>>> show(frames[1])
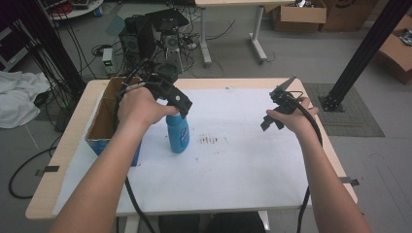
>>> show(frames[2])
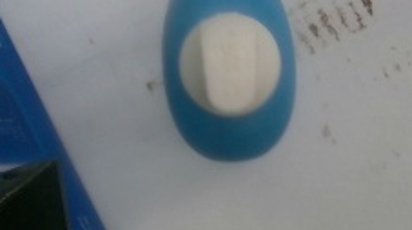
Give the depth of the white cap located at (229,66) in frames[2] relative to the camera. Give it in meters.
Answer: 0.117 m.
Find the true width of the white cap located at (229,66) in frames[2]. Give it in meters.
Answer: 0.031 m.
